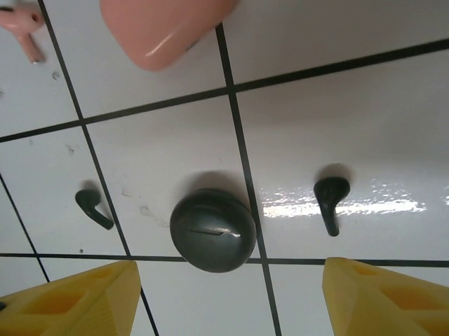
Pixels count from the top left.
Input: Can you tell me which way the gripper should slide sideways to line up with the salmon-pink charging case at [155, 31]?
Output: Left.
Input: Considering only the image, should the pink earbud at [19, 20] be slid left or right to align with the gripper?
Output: Right.
